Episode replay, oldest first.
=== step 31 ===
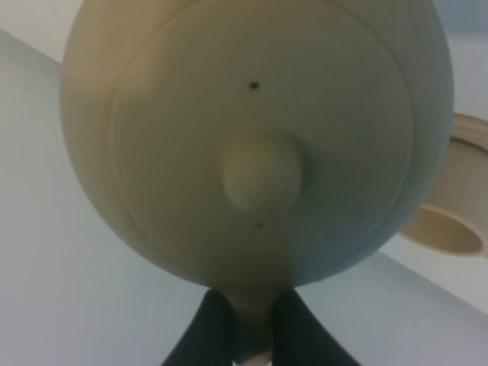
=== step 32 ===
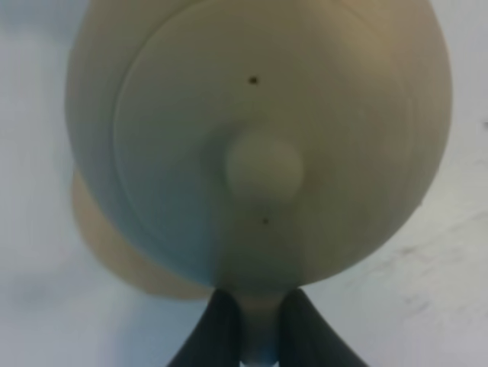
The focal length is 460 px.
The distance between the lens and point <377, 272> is 0.266 m.
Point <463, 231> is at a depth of 0.252 m.
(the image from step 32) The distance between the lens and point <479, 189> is 0.244 m.
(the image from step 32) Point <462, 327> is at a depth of 0.269 m.
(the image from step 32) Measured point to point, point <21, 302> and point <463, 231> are 0.283 m apart.
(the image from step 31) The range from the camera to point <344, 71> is 0.083 m.
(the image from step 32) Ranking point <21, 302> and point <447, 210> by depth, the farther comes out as point <21, 302>.
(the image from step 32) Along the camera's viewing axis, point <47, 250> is 0.302 m out.
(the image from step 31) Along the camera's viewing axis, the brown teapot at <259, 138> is 0.085 m out.
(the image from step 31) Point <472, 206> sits 0.190 m from the camera.
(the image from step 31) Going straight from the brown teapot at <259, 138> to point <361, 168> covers 0.022 m.
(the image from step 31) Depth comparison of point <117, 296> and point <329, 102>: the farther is point <117, 296>.
